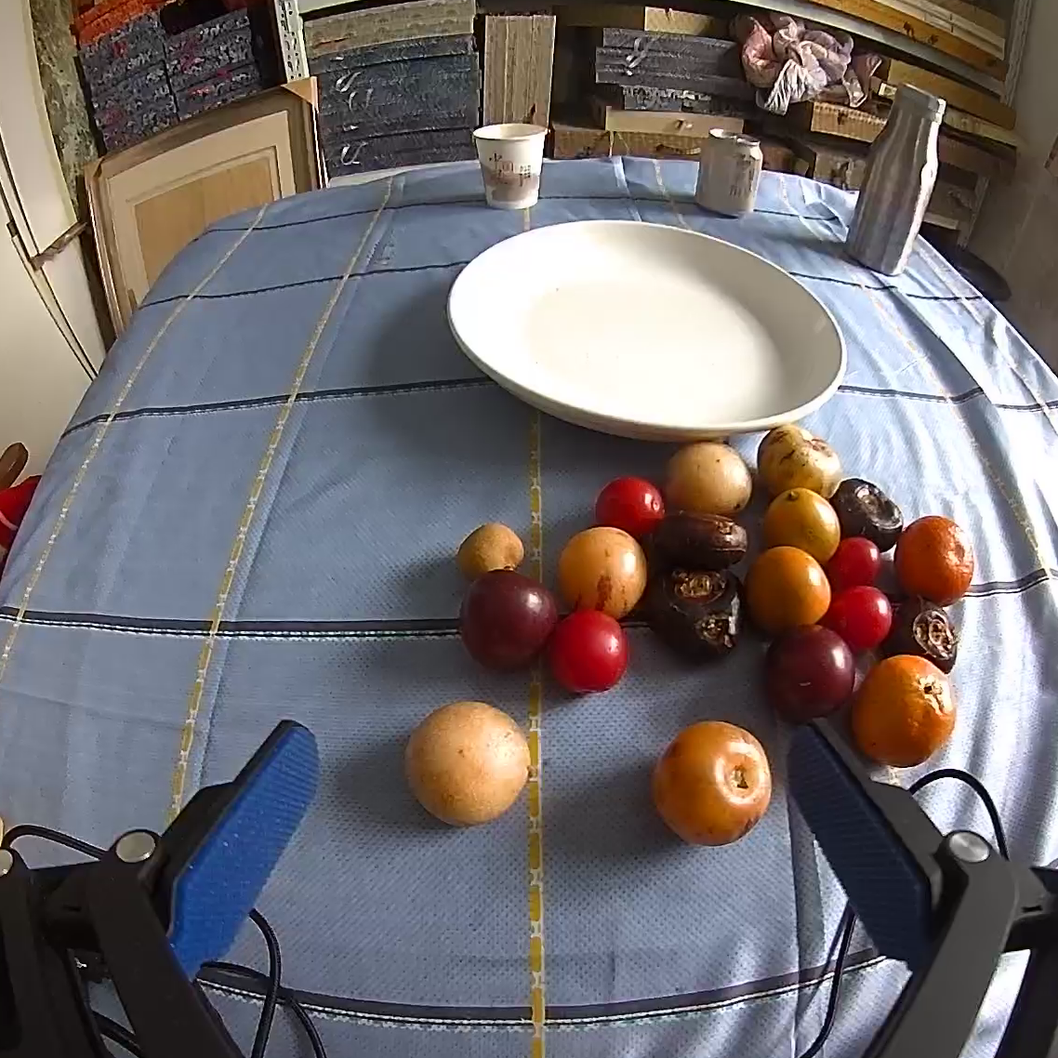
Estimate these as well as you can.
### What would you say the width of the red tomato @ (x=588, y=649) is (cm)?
3.0 cm

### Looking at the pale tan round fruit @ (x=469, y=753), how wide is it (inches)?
1.7 in

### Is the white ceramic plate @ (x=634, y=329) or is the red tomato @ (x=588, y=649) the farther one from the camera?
the white ceramic plate

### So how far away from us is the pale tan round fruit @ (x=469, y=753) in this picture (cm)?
18.6 cm

